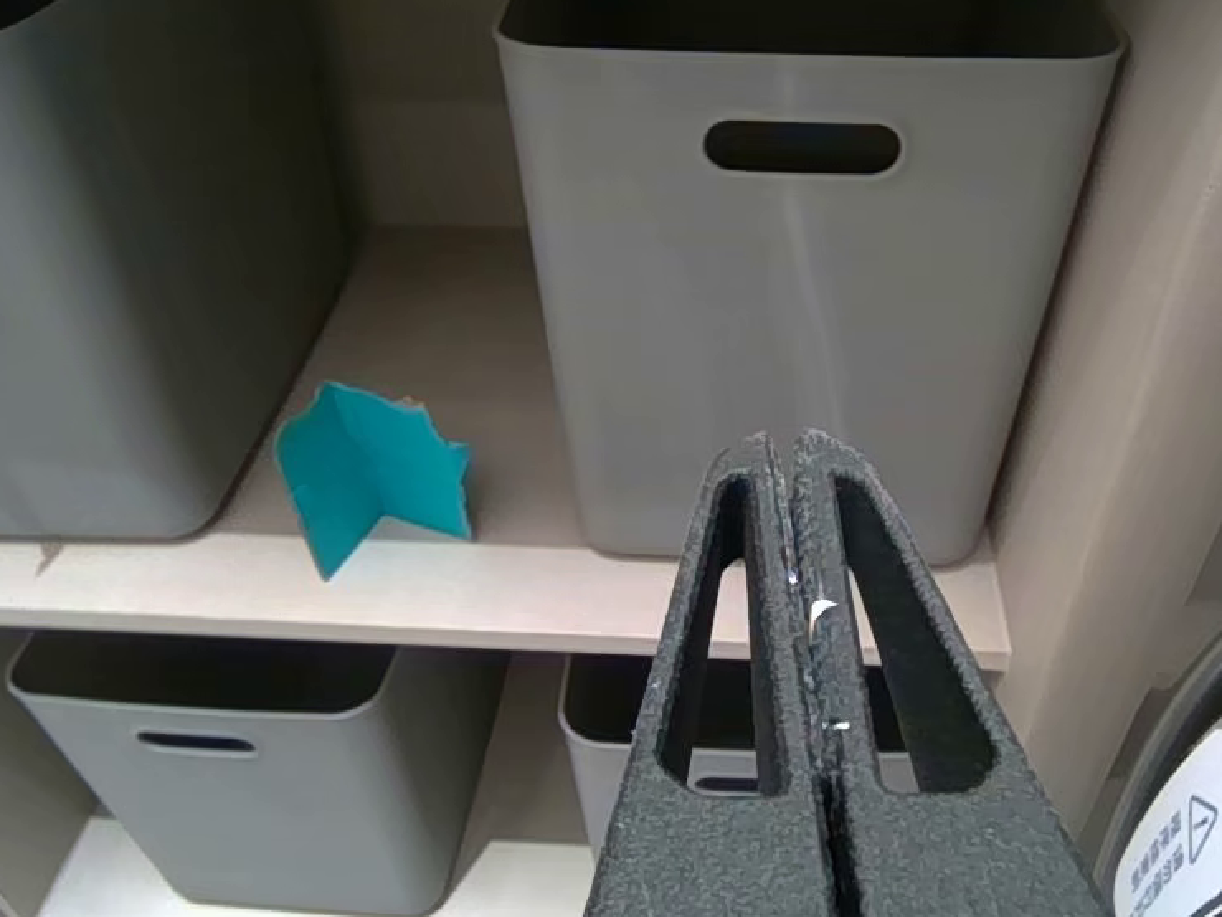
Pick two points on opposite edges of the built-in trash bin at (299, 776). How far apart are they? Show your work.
Real span ≈ 29.7 cm
Opposite edges: (75, 765), (474, 785)
Apparent span = √((474 - 75)² + (785 - 765)²) = 400 px
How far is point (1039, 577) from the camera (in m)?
0.527
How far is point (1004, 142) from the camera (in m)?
0.431
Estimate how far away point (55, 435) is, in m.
0.576
